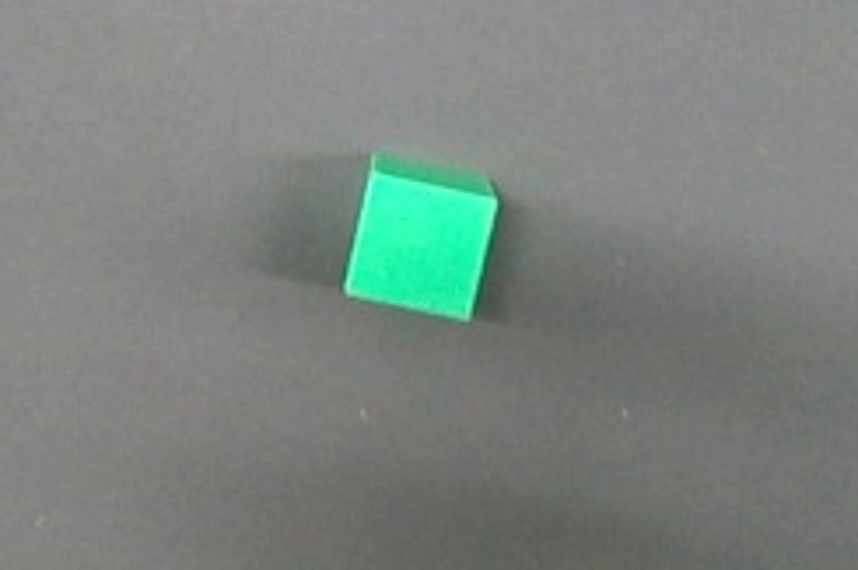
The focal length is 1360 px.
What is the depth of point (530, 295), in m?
0.407
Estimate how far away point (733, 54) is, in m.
0.392
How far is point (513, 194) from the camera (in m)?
0.400
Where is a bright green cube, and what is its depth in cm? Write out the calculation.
Location: (429, 215)
Edges: (357, 223), (487, 251)
Size in the image = √((487 - 357)² + (251 - 223)²) = 133 px
Physical size ≈ 3.6 cm
Distance = focal length × physical size / size in the image = 1360 × 3.6 / 133 = 36.8 cm
